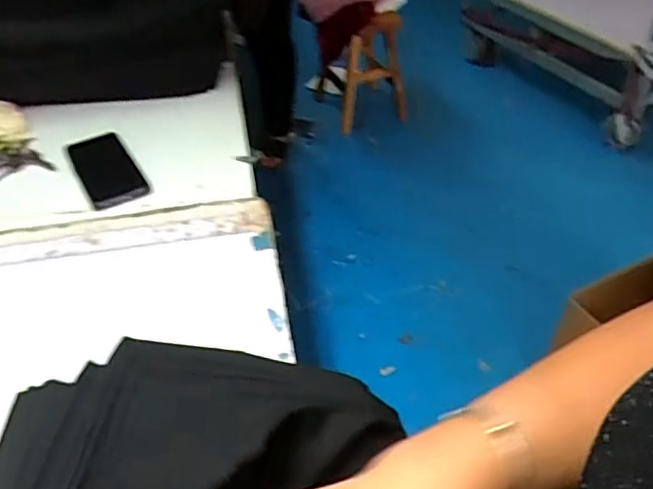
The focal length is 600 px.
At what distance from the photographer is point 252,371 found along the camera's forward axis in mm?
496

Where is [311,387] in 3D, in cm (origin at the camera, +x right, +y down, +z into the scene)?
(-1.2, 11.5, 48.0)

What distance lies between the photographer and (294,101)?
278.7cm

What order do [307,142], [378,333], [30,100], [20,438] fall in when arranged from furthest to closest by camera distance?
[307,142] > [378,333] > [30,100] > [20,438]

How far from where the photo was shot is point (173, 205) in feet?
2.495

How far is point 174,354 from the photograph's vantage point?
0.515 m

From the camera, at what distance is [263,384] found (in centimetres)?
48.5

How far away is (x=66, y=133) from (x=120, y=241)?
0.286m

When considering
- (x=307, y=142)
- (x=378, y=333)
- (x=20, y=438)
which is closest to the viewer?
(x=20, y=438)

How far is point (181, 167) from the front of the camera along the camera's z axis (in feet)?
2.654

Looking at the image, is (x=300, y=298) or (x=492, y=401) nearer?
(x=492, y=401)

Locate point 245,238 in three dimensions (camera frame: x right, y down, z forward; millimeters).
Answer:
(-96, -7, 705)

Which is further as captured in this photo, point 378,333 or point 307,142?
point 307,142

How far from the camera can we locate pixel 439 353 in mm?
1828

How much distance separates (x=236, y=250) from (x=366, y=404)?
0.281 m

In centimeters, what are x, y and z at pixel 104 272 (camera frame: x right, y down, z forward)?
(-25.1, 3.2, 67.4)

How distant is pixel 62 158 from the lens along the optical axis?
837mm

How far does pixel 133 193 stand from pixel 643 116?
2262 mm

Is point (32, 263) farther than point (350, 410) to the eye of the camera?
Yes

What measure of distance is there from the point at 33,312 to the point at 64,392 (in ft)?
0.571

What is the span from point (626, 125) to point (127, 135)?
92.95 inches

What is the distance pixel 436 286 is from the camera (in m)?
1.954

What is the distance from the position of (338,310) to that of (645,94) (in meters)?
1.593
